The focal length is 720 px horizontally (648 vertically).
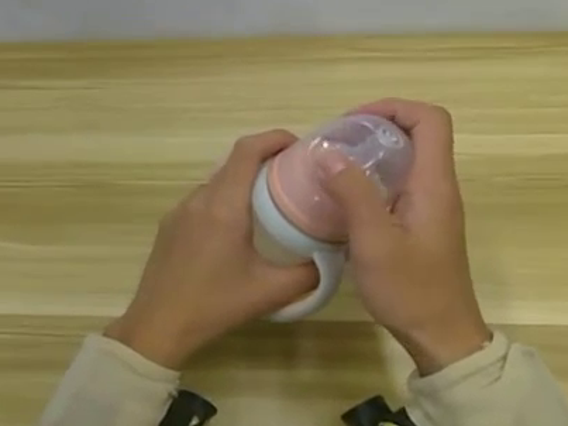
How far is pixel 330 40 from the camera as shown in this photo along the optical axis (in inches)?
24.81

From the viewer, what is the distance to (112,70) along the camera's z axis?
24.44 inches

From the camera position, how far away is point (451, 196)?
0.367 meters

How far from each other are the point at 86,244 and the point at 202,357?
0.440 feet

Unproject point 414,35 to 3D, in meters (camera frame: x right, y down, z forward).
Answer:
(0.110, -0.168, 0.625)

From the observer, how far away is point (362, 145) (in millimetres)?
381

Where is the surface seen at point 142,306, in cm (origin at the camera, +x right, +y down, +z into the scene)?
(-7.9, 5.8, 40.1)

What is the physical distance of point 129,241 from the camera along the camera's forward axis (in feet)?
1.799

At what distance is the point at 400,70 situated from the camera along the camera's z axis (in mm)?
624

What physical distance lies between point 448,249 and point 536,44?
34.1cm

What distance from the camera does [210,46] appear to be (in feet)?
2.093

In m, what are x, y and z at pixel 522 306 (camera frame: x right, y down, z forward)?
(0.160, 0.069, 0.532)

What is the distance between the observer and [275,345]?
1.664 feet

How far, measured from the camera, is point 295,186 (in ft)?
1.260

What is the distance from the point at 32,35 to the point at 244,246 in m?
0.381
